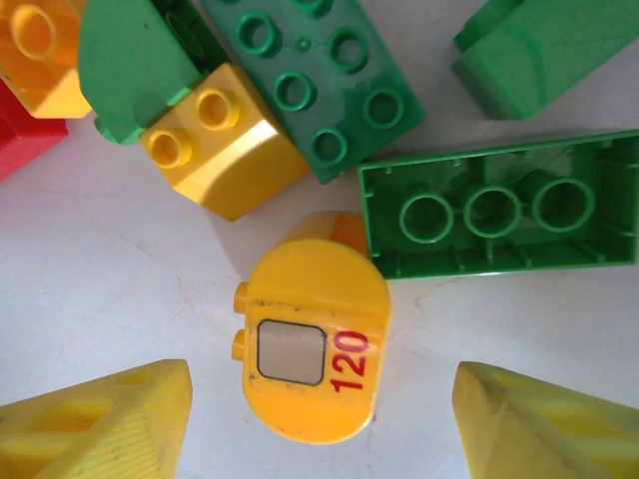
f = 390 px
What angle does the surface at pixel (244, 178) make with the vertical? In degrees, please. 42 degrees.
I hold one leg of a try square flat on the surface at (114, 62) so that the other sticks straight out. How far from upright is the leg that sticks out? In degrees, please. 1 degree.
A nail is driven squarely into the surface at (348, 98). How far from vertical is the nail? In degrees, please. 2 degrees.
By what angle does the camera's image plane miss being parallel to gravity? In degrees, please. 70 degrees.
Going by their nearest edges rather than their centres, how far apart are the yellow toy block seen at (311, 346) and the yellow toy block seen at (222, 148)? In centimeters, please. 1 cm.
